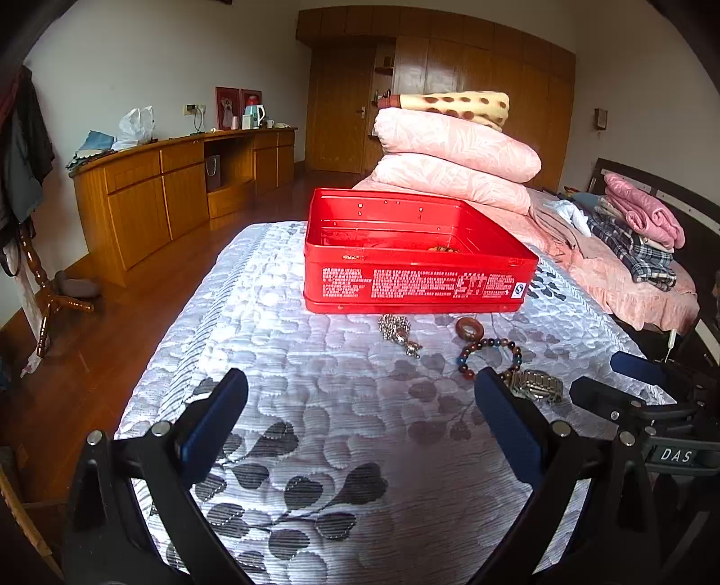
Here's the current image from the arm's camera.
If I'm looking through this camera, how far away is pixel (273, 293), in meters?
0.281
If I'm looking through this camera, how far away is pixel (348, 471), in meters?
0.138
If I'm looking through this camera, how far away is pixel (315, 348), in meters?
0.221
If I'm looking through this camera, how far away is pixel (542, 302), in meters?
0.315
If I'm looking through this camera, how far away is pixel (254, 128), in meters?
1.830
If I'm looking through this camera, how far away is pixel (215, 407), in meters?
0.075
